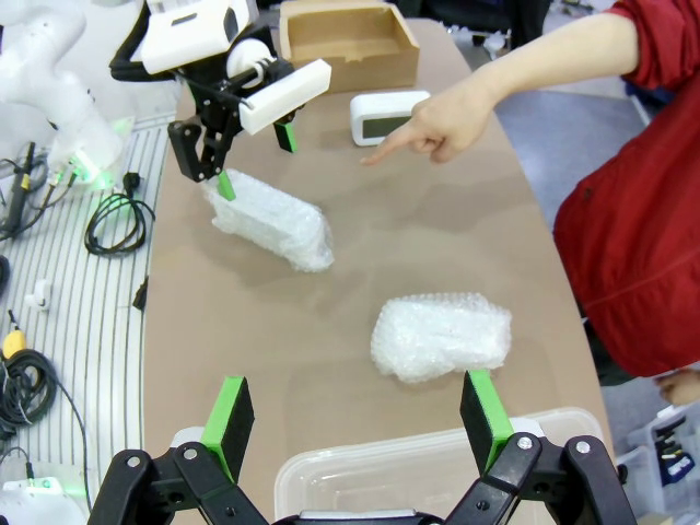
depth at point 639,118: 206.4 cm
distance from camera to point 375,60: 63.9 cm
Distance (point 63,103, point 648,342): 114.6 cm
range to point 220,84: 26.7 cm
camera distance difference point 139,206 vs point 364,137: 12.7 cm
